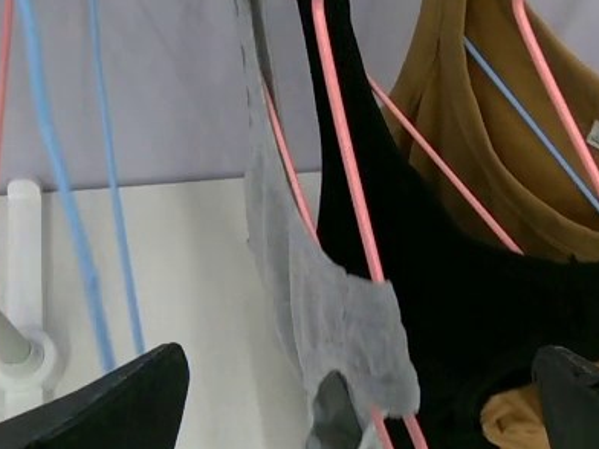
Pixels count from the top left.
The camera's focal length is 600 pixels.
nearer the camera, the spot at [52, 162] or the spot at [344, 14]:
The spot at [344, 14].
farther target (the spot at [75, 381], the spot at [527, 199]):
The spot at [75, 381].
viewer distance to the spot at [266, 336]:
58.4 cm.
the spot at [439, 208] depth:
33.7 cm.
the spot at [202, 353] camera range:
57.2 cm.
distance from the spot at [52, 162] to the spot at [266, 336]:
25.8 cm.
3D dist the spot at [75, 381] to the spot at [527, 199]:
42.1 cm.
